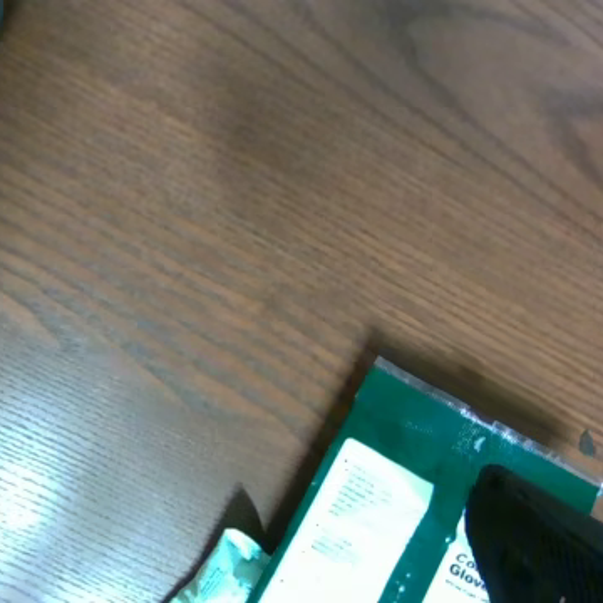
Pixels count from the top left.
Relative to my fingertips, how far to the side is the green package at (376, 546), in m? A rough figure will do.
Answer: right: 0.08 metres
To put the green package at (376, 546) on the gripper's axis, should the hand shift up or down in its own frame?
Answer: down
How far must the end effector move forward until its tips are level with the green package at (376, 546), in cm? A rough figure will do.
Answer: 12 centimetres
